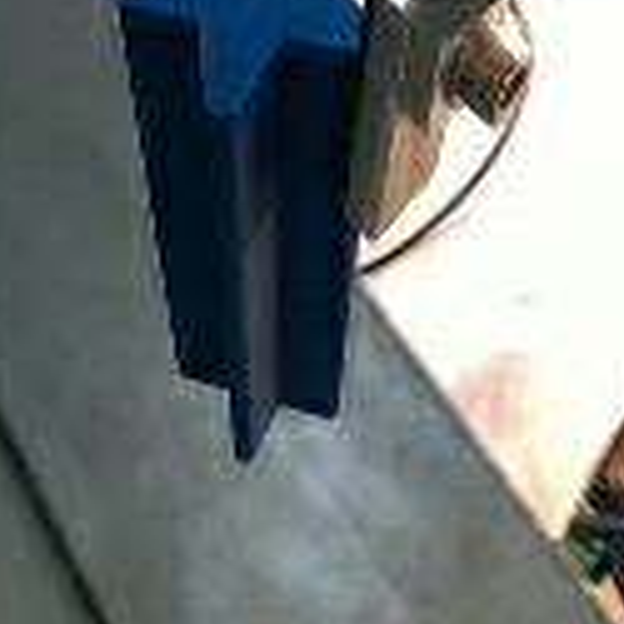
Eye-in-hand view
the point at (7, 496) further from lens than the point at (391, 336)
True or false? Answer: false
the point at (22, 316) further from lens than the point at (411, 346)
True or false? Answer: false
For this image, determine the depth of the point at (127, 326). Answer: approx. 43.1 centimeters
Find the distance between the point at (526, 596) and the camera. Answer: approx. 41.5 centimeters
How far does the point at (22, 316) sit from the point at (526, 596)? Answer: approx. 28.9 centimeters
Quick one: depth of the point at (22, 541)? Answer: approx. 37.6 centimeters
